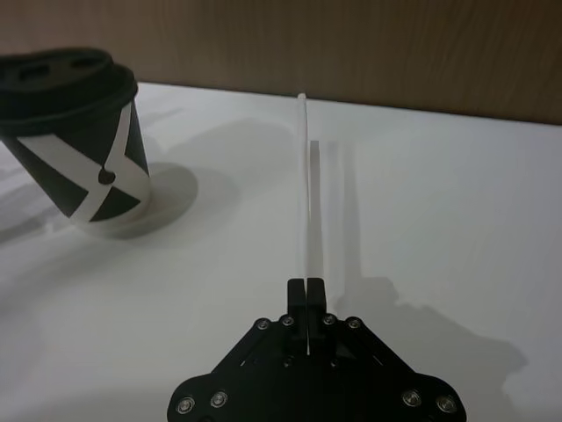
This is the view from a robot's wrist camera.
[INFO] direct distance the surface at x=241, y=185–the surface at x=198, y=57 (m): 0.208
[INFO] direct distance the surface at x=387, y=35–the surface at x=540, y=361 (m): 0.292
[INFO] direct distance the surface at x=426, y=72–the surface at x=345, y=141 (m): 0.109
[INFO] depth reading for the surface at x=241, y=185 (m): 0.287
